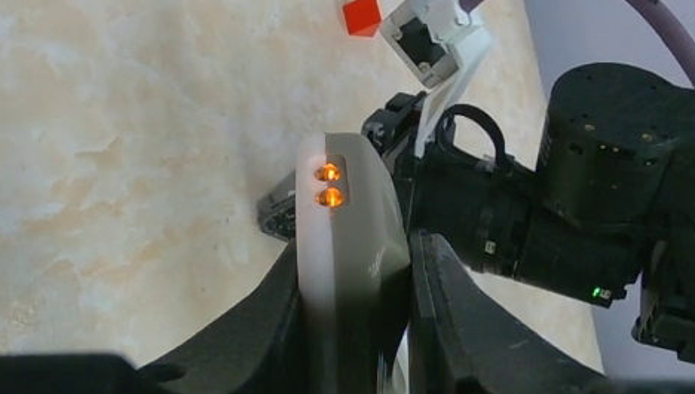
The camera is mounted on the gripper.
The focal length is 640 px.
Out of pixel (201,372) and pixel (168,283), the one further from the camera is pixel (168,283).
Measured point to point, pixel (201,372) and pixel (584,84) are 23.7 centimetres apart.
As for pixel (468,133) and pixel (584,84), the farther away is pixel (468,133).
For pixel (599,46) versus pixel (550,115), closer to the camera is pixel (550,115).
Looking through the camera, pixel (178,69) is about 38.6 centimetres away.
